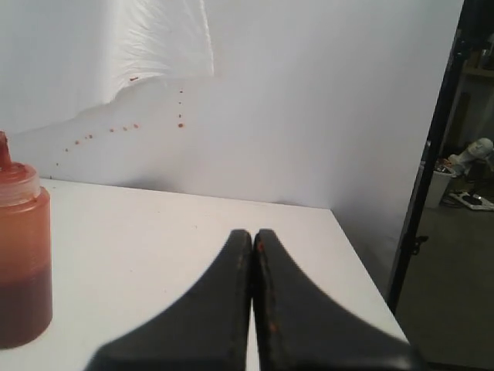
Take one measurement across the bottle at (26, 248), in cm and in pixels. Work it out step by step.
True size ≈ 18.2 cm
Edges: (26, 165), (26, 343)
Size in pixels = 343 - 165 = 178 px
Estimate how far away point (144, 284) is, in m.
0.503
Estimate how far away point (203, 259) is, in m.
0.579
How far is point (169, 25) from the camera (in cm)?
66.0
